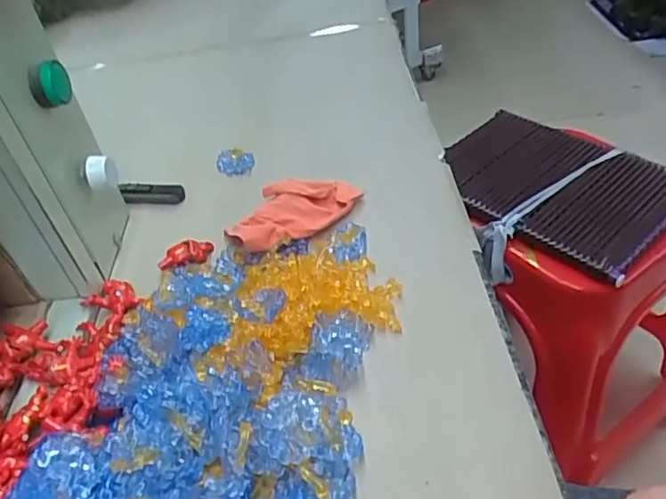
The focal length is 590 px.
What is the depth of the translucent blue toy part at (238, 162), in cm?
53.5
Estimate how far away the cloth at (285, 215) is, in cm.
45.8
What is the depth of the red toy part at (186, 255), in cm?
44.5
